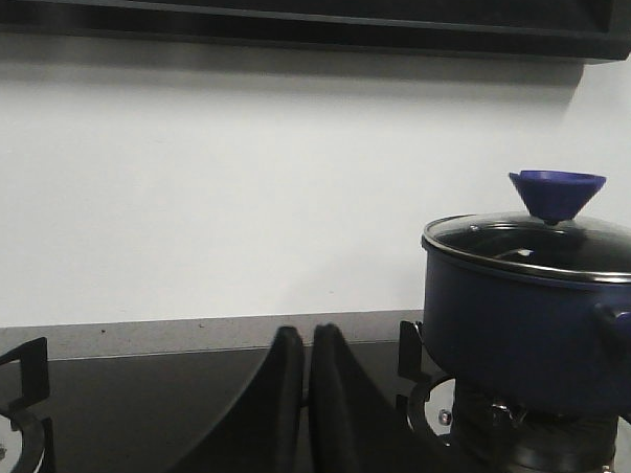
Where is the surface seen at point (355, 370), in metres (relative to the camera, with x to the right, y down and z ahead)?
(0.007, 0.024, 0.093)

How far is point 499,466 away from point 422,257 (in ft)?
1.061

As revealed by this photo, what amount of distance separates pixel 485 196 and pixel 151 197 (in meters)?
0.391

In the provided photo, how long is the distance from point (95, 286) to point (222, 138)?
212mm

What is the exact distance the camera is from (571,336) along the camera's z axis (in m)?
0.291

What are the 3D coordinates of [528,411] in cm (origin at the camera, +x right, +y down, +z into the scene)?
(12.8, 10.5, 31.8)

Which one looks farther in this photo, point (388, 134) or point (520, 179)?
point (388, 134)

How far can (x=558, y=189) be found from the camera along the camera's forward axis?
0.326m

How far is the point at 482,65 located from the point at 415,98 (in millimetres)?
88

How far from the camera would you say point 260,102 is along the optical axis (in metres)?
0.553

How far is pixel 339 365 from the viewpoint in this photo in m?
0.093

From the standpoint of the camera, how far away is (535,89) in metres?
0.613

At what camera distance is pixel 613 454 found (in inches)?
13.21

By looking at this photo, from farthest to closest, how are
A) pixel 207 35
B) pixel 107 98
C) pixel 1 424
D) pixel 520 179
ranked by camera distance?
1. pixel 107 98
2. pixel 207 35
3. pixel 1 424
4. pixel 520 179

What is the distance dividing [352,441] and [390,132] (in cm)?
54.4

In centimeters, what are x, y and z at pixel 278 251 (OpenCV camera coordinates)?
(-4.3, 1.8, 59.8)

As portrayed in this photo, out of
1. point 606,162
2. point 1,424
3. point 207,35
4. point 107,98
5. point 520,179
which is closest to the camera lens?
point 520,179

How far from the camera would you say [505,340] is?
310 mm

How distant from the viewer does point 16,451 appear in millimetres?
348

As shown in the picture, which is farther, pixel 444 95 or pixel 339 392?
pixel 444 95

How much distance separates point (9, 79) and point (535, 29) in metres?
0.528

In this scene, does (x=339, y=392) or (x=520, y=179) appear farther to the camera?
(x=520, y=179)

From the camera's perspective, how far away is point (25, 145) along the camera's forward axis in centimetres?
51.7
